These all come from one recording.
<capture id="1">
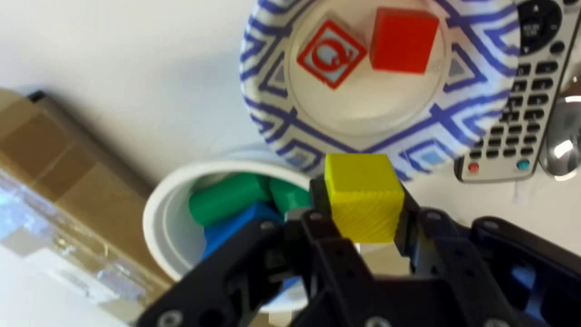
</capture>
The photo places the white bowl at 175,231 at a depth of 24 centimetres.
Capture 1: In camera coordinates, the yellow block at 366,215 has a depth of 15 centimetres.
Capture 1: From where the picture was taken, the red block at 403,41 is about 19 centimetres away.
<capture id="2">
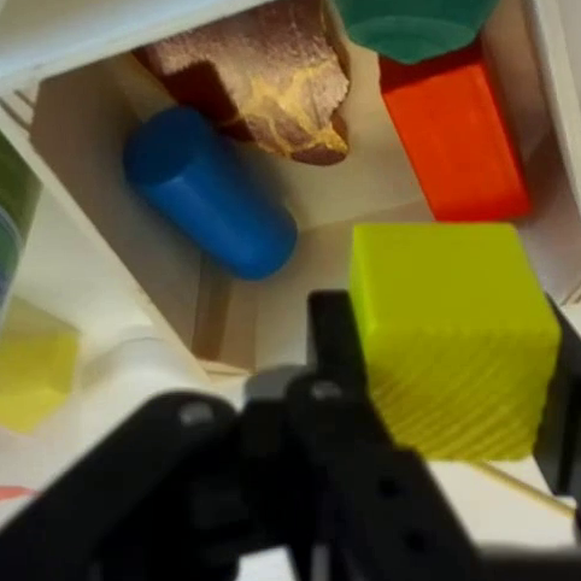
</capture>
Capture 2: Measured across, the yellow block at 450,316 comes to 3 centimetres.
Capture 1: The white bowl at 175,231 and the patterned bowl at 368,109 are 16 centimetres apart.
